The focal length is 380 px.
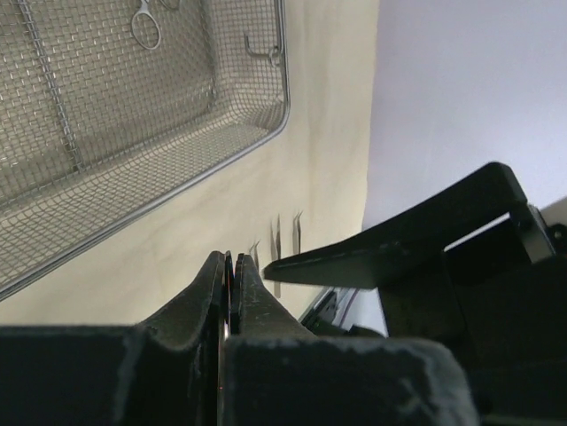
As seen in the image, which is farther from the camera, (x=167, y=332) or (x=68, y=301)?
(x=68, y=301)

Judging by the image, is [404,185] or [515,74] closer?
[515,74]

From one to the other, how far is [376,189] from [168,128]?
0.602 m

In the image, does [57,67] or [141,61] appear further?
[141,61]

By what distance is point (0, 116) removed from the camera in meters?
0.209

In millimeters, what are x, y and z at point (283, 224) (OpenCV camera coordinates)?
(-1, 15, 536)

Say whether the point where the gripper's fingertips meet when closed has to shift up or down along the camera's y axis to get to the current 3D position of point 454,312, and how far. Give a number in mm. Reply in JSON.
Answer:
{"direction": "down", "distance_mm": 28}

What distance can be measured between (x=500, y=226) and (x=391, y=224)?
1.94 inches

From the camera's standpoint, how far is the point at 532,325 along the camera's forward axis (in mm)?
156

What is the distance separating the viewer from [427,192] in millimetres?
792

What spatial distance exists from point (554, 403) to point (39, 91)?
0.969ft

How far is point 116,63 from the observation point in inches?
10.51

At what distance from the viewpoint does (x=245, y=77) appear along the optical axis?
1.171 feet

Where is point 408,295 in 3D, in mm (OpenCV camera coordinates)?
(66, 43, 207)

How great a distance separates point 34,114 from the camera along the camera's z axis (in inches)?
8.86

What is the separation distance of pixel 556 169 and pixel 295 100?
47.6 centimetres

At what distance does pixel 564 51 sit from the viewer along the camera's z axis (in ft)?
1.968

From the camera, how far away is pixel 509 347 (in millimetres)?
159

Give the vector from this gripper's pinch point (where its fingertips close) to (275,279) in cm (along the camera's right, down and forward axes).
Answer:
(1.5, 1.6, 4.9)

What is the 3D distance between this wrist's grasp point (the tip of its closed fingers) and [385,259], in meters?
0.084

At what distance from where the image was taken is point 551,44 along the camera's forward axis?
1.983 feet

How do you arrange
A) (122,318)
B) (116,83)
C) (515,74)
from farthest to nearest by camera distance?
(515,74) → (122,318) → (116,83)

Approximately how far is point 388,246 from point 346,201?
21.54 inches

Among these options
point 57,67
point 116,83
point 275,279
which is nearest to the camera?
point 275,279

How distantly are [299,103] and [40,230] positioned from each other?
36.2 centimetres

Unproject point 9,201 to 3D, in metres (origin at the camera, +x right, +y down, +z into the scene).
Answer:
(-0.171, -0.007, 0.222)

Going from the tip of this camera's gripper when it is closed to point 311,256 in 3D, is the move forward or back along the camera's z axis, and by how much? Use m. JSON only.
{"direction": "forward", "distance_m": 0.043}
